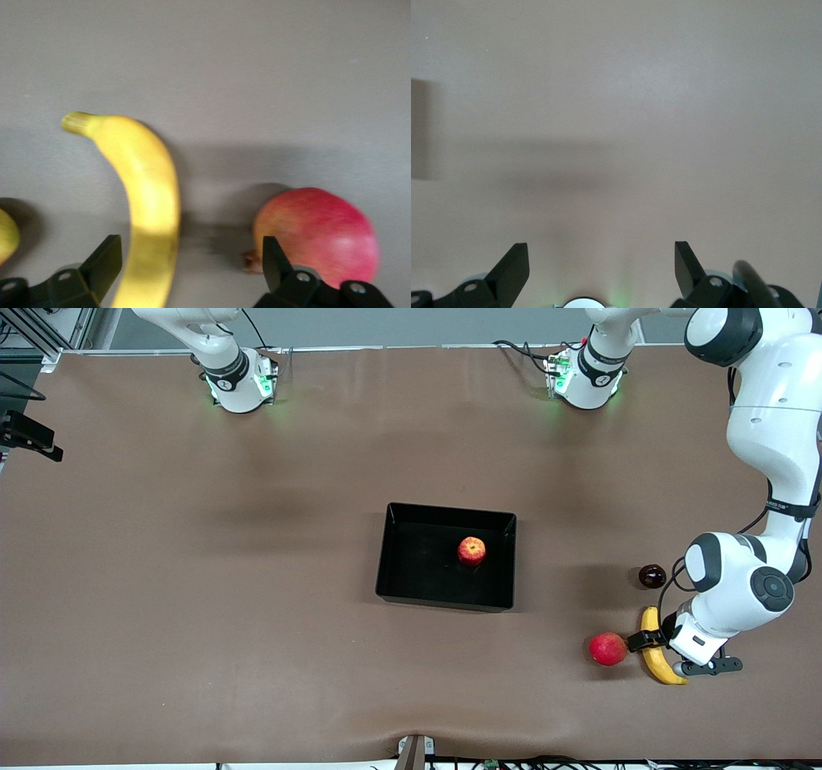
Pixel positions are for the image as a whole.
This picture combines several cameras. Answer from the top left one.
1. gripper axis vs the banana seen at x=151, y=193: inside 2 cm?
no
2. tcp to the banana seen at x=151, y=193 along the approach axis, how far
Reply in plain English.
Along the gripper's pointing direction, the banana seen at x=151, y=193 lies ahead of the fingertips by 0.9 cm.
